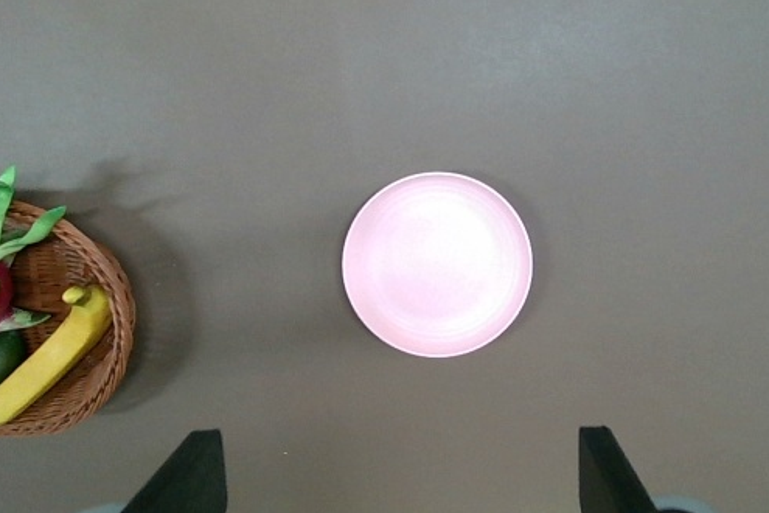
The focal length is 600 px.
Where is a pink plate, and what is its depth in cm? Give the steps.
Pixel: (437, 265)
Edge pixels: (342, 265), (532, 265)
Apparent span = 532 - 342 = 190 px
Real span ~ 19.7 cm
Depth = focal length * real span / apparent span = 600 * 19.7 / 190 = 62.2 cm
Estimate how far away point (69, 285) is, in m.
0.625
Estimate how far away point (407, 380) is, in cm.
66.9
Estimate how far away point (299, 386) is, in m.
0.671
